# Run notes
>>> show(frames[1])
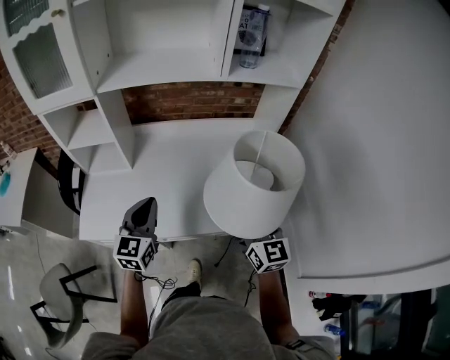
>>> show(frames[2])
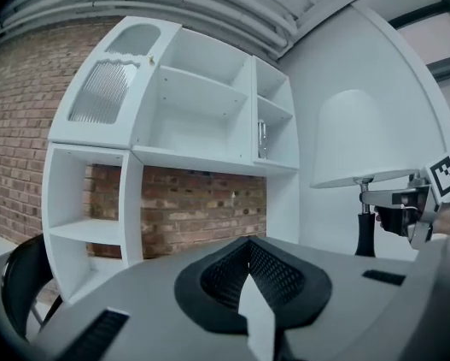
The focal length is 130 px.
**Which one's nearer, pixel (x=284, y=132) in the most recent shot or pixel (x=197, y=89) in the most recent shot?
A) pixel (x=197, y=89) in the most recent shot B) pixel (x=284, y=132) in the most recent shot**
A

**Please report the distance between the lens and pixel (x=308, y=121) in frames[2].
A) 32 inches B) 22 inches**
A

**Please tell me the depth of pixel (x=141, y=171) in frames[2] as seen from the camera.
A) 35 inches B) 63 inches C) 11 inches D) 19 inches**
D

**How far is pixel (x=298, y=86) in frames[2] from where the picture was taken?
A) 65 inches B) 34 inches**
B

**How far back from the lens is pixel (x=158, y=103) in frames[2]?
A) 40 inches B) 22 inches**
B

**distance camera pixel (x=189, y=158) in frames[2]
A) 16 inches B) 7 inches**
A

